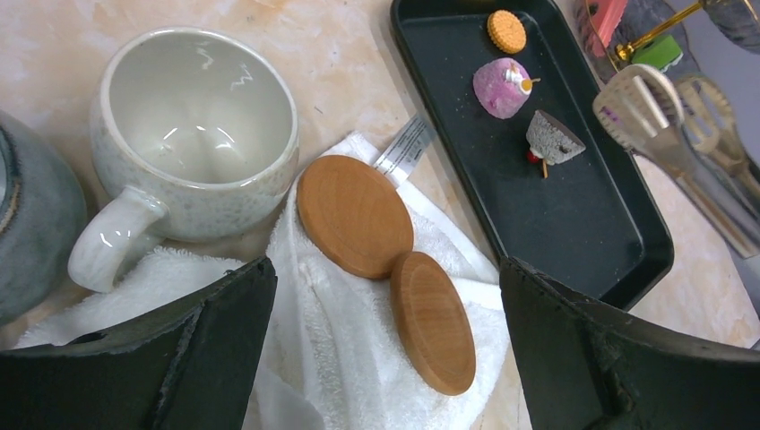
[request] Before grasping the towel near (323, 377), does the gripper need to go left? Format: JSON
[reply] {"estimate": true}
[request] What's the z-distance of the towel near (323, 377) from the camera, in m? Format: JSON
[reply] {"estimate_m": 0.163}
